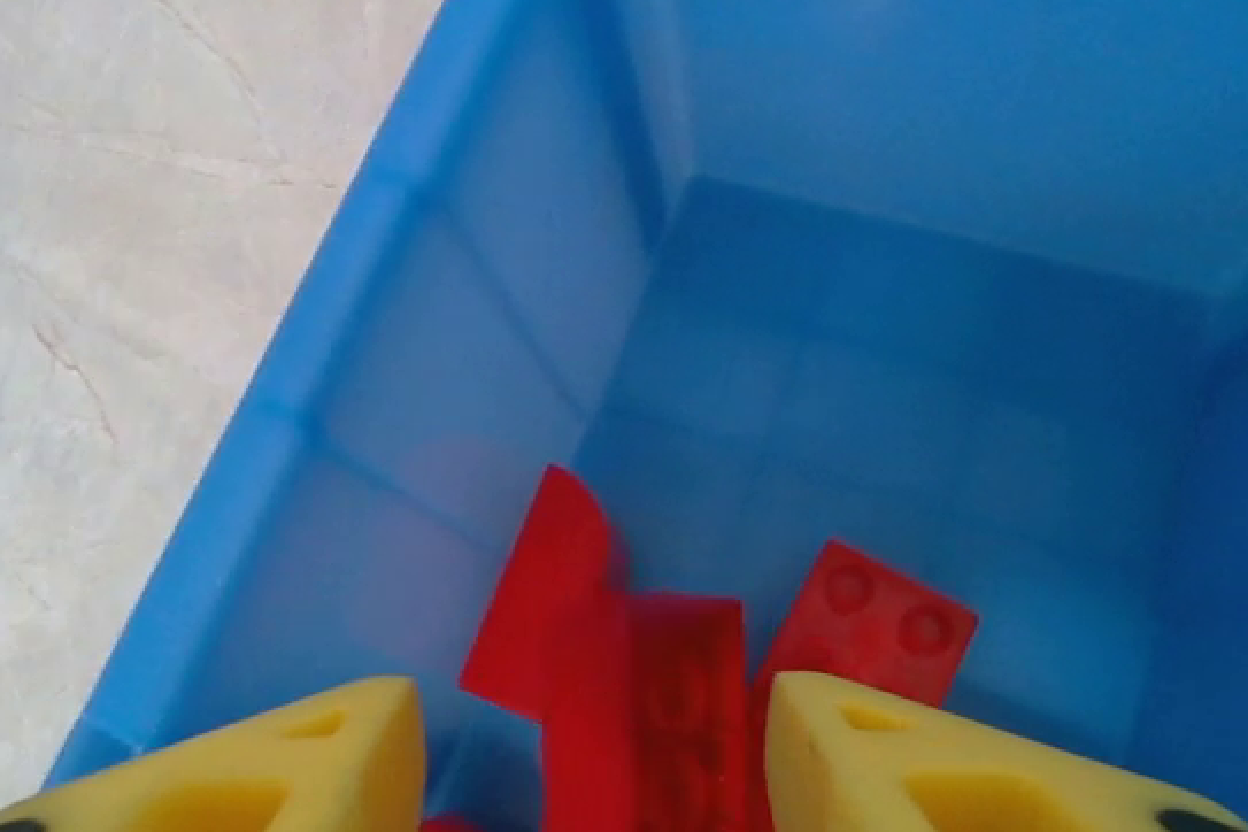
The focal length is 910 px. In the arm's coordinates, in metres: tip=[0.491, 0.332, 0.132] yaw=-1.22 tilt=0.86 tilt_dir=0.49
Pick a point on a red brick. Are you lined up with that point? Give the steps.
Red brick: at (646, 748)
Where the gripper would land, going straight down: (655, 736)
Error right in the picture ≈ -0.001 m
Error up in the picture ≈ -0.002 m
Picture right, in the arm's axes = (cos(yaw), sin(yaw)) = (cos(-1.22), sin(-1.22)) = (0.344, -0.939)
Picture up, in the arm's axes = (-sin(yaw), cos(yaw)) = (0.939, 0.344)
Move = error right × picture right + error up × picture up = -0.001 × (0.344, -0.939) + (-0.002) × (0.939, 0.344) = (-0.002, 0.000) m
Goal = tip + move = (0.491, 0.332) + (-0.002, 0.000) = (0.489, 0.332) m
Length of the move = √((-0.002)² + 0.000²) = 0.002 m
Lined up (within 0.02 m)? 0.002 < 0.02, so yes
